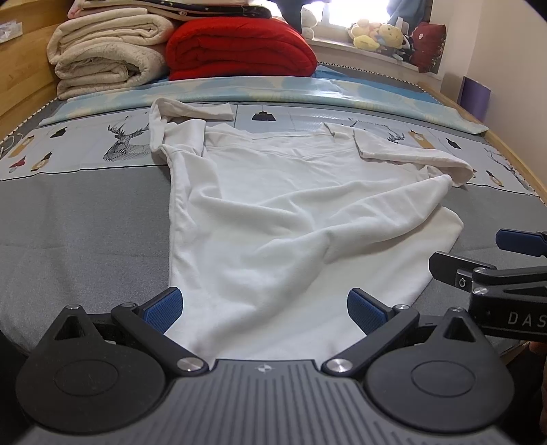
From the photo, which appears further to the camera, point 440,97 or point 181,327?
point 440,97

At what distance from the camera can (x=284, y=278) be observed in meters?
0.255

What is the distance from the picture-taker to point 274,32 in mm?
702

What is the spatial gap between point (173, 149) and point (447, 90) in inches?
71.11

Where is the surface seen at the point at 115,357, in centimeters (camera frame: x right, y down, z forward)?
(-4.2, 3.6, 5.6)

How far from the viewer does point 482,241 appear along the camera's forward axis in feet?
1.092

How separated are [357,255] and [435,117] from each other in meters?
0.874

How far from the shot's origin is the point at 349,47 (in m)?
1.133

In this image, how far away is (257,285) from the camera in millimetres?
251

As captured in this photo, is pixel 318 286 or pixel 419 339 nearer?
pixel 419 339

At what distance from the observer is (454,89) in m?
1.160

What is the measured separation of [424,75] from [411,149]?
126.7 cm

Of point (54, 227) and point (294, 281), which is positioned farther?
point (54, 227)

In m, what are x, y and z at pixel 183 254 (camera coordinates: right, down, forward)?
(-0.091, 0.028, 0.269)

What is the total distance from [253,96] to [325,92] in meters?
0.274

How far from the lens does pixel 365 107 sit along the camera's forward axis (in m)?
0.701

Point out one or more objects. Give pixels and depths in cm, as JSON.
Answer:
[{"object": "light blue folded sheet", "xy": [274, 92], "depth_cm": 69.4}, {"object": "white long-sleeved shirt", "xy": [291, 219], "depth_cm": 31.7}, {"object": "red blanket", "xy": [239, 48], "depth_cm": 74.1}]

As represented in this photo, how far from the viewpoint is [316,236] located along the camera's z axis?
0.271m
